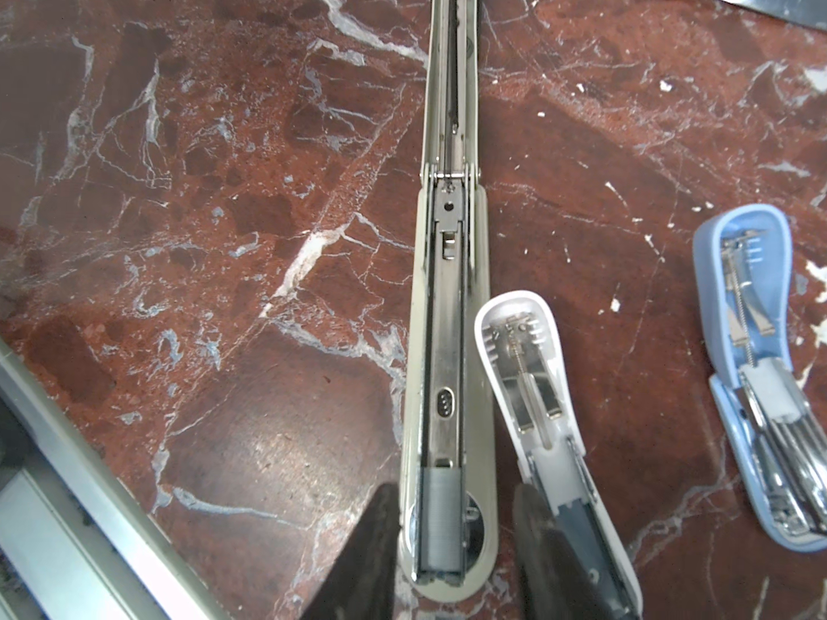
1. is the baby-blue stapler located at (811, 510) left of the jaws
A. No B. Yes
A.
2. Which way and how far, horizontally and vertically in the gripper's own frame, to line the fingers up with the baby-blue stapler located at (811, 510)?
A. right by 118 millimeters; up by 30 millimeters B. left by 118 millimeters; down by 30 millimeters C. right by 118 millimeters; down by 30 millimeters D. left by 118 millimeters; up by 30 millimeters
C.
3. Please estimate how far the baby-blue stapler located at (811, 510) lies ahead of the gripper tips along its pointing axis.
17 millimeters
